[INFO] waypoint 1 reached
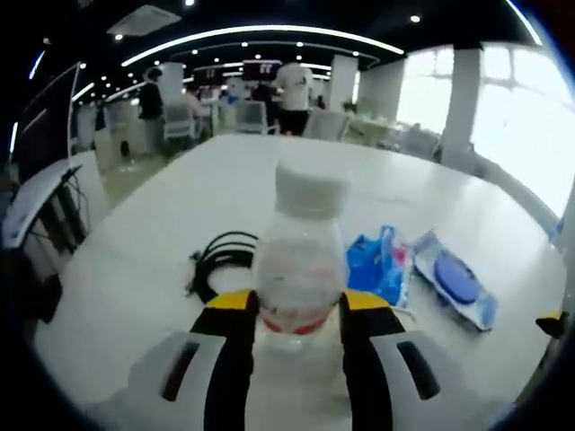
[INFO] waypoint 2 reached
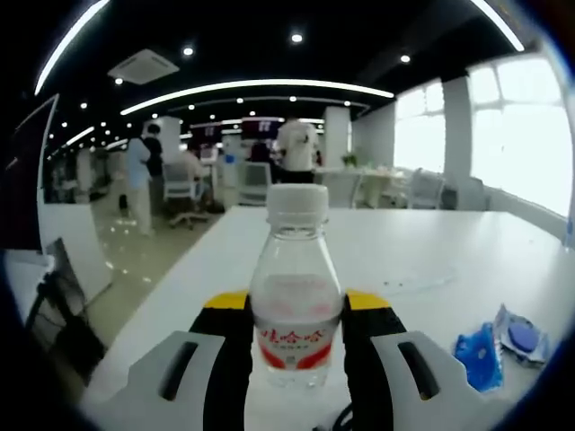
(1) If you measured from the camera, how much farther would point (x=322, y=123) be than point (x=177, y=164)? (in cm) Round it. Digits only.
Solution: 308
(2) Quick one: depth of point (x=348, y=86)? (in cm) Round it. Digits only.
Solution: 324
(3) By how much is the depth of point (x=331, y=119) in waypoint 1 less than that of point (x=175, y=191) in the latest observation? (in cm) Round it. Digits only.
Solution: 83
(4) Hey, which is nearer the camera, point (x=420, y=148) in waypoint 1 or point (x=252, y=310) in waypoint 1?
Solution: point (x=252, y=310) in waypoint 1
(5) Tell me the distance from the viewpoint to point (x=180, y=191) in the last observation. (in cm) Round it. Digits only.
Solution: 230
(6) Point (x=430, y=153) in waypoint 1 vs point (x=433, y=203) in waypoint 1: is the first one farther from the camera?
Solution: yes
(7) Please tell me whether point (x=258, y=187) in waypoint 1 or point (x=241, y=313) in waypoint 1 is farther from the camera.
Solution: point (x=258, y=187) in waypoint 1
